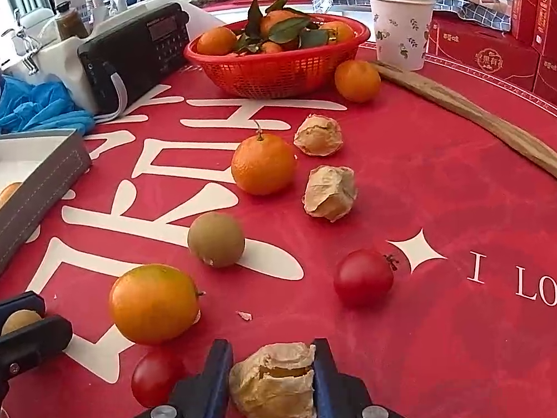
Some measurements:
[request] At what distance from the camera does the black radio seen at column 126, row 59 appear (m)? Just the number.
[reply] 0.288
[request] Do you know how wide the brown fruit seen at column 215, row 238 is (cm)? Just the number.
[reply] 2.6
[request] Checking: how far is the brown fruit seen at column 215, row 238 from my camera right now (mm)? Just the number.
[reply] 150
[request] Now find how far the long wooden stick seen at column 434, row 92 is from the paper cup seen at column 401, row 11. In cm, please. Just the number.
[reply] 9.3
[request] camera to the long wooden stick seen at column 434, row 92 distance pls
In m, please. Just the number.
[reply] 0.243
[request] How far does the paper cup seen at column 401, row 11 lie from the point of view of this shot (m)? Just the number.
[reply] 0.243
